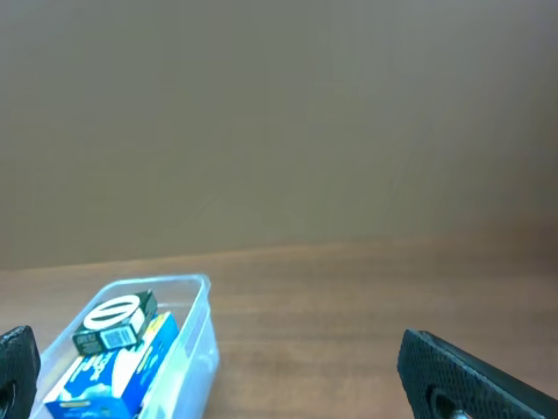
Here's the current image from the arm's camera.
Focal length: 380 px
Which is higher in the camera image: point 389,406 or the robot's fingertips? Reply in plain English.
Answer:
The robot's fingertips are higher in the camera image.
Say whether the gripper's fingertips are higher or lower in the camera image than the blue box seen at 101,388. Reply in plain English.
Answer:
In the camera image, the gripper's fingertips appear higher than the blue box seen at 101,388.
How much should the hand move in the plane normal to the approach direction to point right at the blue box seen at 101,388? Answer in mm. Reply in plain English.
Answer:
The sideways and vertical offset from the gripper's axis to the blue box seen at 101,388 is 106 millimetres to the left and 193 millimetres down.
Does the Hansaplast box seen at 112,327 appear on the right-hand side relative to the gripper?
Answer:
No
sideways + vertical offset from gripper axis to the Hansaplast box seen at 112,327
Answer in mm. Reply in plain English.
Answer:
The in-plane displacement from the gripper axis to the Hansaplast box seen at 112,327 amounts to 108 millimetres to the left and 171 millimetres down.
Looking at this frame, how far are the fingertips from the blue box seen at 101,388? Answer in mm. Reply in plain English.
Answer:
From the end effector fingertips to the blue box seen at 101,388 it is 266 millimetres.
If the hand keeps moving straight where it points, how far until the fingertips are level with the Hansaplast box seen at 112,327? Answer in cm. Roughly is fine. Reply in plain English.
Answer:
Ignoring sideways offset, the Hansaplast box seen at 112,327 is ahead of the fingertips along the approach axis by 20 centimetres.
